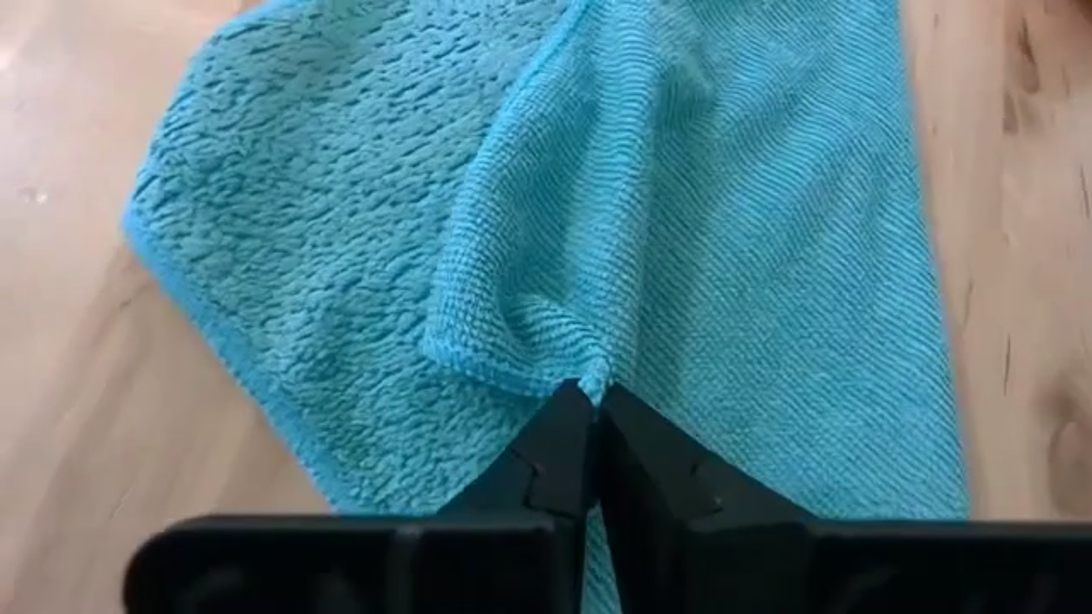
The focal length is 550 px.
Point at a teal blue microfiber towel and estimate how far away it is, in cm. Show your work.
Location: (717, 222)
Edge pixels: (144, 259), (930, 259)
Size in the image = 930 − 144 = 786 px
Actual size ≈ 18.7 cm
Distance from the camera = focal length × actual size ÷ size in the image = 550 × 18.7 ÷ 786 = 13.1 cm
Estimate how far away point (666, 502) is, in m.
0.062
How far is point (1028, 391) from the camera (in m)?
0.143
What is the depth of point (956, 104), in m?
0.169
